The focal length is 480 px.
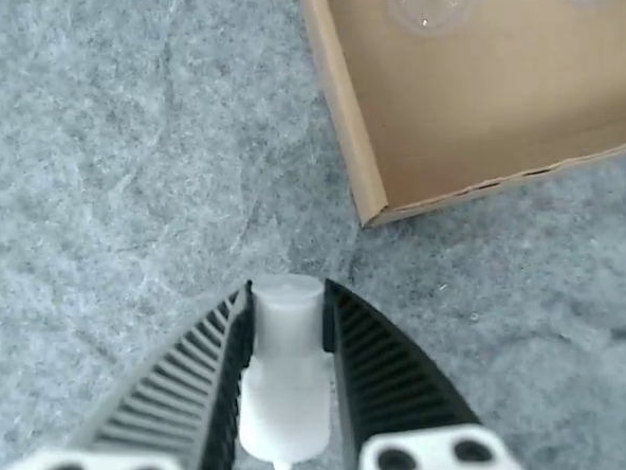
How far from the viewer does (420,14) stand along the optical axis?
0.690 ft

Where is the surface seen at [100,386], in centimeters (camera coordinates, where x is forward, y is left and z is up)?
(19.5, 8.7, -6.2)

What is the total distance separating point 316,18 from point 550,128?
109mm

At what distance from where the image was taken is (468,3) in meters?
0.21

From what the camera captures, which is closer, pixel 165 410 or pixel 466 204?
pixel 165 410

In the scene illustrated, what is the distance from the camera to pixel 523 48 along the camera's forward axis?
20.6 cm

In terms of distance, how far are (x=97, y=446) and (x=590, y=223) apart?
0.628ft

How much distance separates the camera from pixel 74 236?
206 mm

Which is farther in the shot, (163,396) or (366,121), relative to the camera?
(366,121)

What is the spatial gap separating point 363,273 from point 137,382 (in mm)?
116

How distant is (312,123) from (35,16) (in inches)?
5.48

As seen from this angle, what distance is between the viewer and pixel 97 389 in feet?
0.64

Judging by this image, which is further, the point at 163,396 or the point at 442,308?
the point at 442,308

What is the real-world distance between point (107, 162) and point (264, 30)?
0.09m

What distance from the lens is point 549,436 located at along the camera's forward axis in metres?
0.18

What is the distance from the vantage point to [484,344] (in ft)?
0.62

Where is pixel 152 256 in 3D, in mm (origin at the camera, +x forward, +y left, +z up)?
(202, 68, -9)

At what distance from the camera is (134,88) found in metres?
0.21

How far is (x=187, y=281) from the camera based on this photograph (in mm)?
200

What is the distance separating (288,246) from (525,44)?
133 millimetres

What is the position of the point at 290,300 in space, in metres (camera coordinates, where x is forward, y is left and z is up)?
(0.127, 0.006, -0.017)
